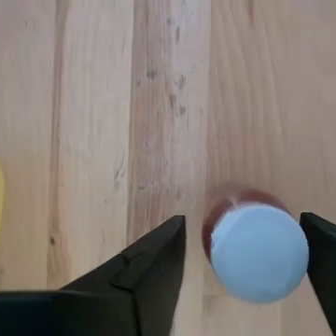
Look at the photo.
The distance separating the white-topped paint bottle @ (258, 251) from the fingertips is 2.2cm.
